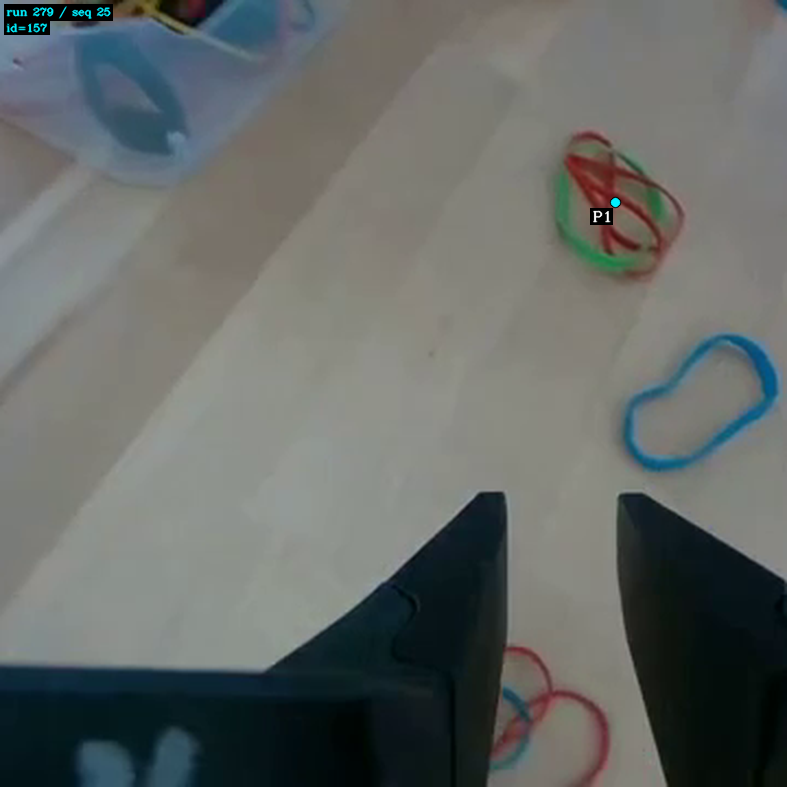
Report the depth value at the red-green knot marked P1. 12.2 inches.
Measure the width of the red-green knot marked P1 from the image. 2.4 inches.
